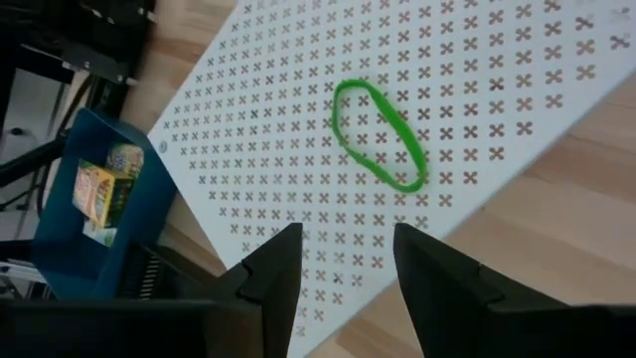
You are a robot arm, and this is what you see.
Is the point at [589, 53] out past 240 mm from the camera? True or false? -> False.
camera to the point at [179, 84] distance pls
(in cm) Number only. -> 48
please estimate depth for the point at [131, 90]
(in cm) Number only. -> 53
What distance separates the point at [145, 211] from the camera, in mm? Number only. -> 427
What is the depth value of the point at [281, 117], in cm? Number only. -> 21
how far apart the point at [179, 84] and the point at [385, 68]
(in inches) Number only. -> 15
